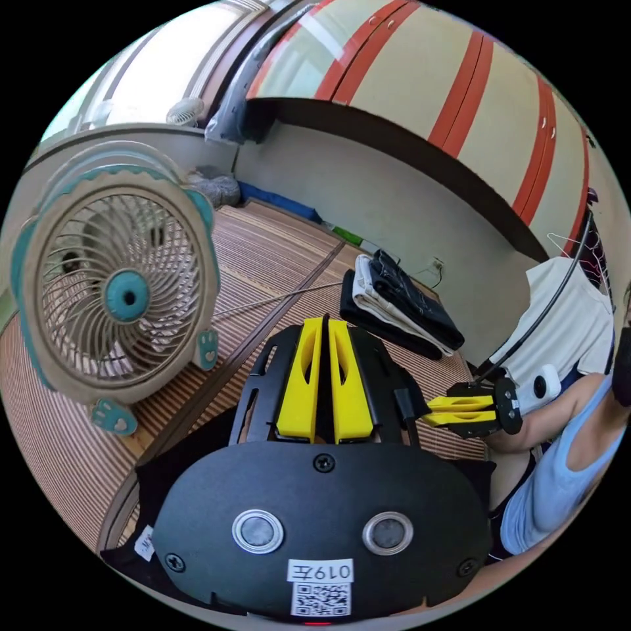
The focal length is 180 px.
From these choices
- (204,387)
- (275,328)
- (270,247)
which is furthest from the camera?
(270,247)

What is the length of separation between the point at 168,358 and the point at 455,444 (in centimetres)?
72.2

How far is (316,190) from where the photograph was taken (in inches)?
51.50

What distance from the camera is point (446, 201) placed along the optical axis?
3.477ft

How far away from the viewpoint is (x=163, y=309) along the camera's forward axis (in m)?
0.225

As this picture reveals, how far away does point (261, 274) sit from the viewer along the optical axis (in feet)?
2.098

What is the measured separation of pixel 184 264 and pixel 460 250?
5.957 feet

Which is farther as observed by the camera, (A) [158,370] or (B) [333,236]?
(B) [333,236]

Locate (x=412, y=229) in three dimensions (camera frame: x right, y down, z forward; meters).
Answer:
(0.762, -0.741, 1.297)

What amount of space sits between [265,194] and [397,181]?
1.040m

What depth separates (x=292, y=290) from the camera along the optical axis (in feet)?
2.090

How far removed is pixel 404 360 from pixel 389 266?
358 mm

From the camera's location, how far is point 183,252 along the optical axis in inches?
8.77

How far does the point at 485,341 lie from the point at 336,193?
2.177 metres

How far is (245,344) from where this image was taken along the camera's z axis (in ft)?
1.336

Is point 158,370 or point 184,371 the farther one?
point 184,371

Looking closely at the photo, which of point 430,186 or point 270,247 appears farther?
point 430,186

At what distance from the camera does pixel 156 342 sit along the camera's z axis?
0.229 meters

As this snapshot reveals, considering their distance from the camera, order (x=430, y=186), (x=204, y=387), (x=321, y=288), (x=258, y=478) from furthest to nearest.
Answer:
(x=430, y=186) → (x=321, y=288) → (x=204, y=387) → (x=258, y=478)

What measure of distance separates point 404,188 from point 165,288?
1592 millimetres

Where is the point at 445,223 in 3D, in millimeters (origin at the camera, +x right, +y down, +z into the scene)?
(1023, -783, 1174)

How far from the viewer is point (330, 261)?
0.953 metres

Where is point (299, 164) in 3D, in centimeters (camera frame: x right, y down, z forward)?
(-16.2, -126.8, 118.9)
